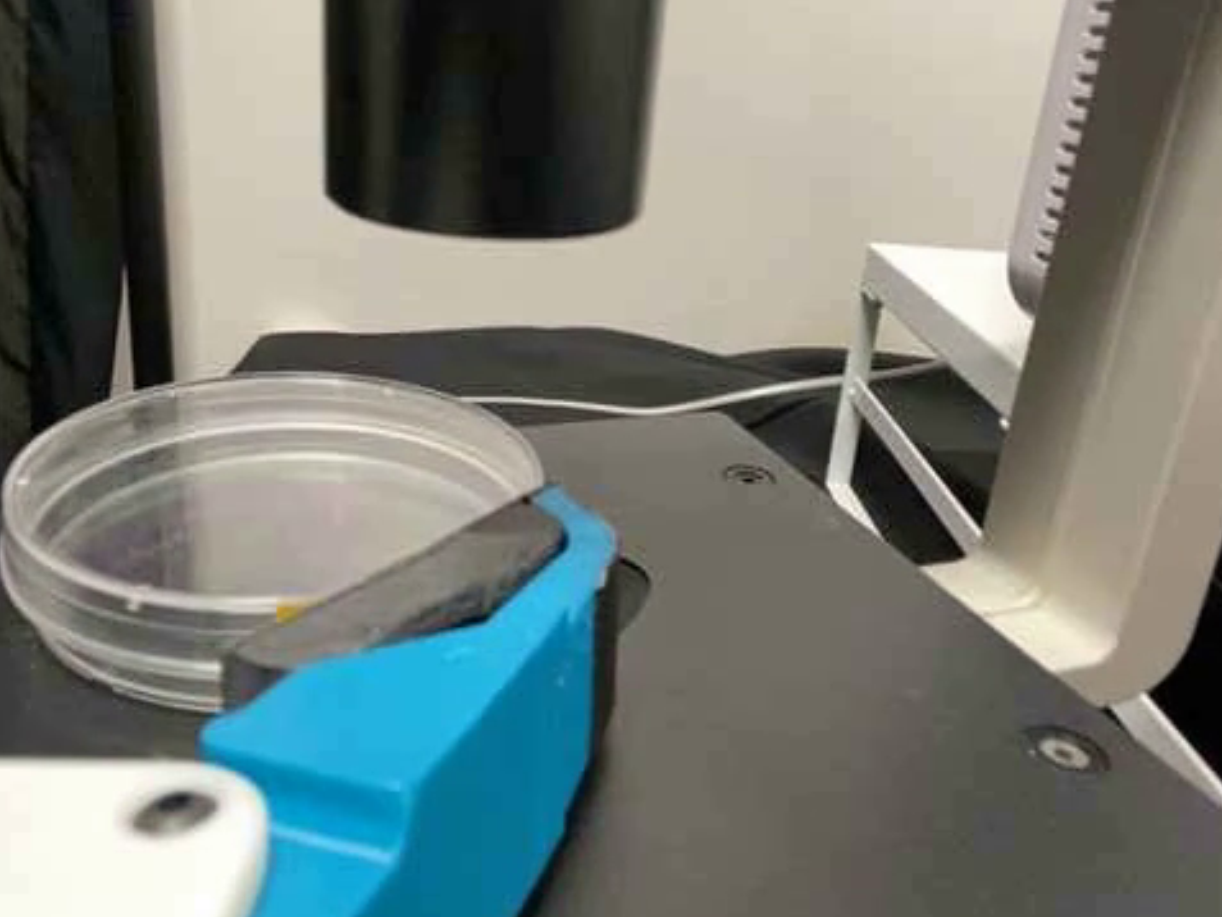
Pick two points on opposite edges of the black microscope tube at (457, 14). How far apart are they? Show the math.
Real size ~ 3.8 cm
Edge pixels: (326, 14), (659, 14)
Size in pixels = 659 - 326 = 333 px
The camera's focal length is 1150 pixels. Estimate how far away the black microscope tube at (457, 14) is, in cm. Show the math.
Depth = focal length * real size / size in pixels = 1150 * 3.8 / 333 = 13.1 cm
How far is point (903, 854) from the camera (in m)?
0.144
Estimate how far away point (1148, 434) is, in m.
0.192
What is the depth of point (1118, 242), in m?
0.193
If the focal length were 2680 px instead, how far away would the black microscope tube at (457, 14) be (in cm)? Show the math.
Depth = focal length * real size / size in pixels = 2680 * 3.8 / 333 = 30.6 cm
